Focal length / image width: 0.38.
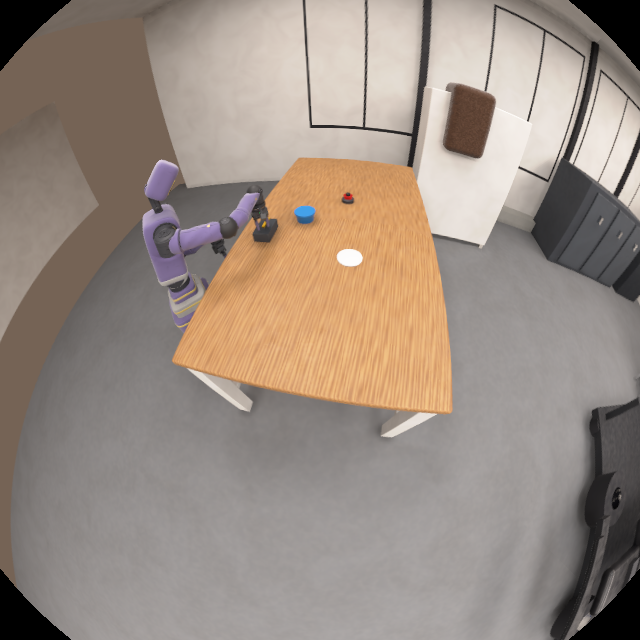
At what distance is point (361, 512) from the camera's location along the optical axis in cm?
101.4

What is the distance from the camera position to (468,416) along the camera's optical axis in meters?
1.266

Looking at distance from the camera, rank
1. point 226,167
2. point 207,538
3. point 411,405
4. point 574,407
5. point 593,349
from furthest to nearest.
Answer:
point 226,167
point 593,349
point 574,407
point 207,538
point 411,405

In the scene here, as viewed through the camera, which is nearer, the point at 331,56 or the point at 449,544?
the point at 449,544

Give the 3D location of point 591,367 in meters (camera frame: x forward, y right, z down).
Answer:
(1.291, 2.689, 0.470)

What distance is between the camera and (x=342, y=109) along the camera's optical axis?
6.792ft

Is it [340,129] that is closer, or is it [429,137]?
[429,137]

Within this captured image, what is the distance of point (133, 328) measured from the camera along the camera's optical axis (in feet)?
5.662

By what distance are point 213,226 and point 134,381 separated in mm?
1482

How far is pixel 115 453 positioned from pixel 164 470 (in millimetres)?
491

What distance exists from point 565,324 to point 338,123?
10.997ft

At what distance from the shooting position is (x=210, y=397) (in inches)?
55.40

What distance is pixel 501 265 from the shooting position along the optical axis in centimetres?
201.3

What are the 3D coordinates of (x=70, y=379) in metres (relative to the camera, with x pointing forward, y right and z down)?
(1.423, -2.417, 0.576)

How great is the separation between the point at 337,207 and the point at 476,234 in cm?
172.1

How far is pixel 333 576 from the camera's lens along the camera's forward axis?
0.789 metres

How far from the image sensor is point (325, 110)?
2.111 meters

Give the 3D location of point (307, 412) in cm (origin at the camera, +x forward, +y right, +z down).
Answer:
(135.4, -7.3, 54.0)

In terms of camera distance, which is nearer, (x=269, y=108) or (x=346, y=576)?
(x=346, y=576)

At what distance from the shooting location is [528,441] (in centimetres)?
109.6

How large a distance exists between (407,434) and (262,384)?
992 millimetres

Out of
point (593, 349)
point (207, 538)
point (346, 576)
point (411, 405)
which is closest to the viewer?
point (411, 405)

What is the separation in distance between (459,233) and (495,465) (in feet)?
6.836
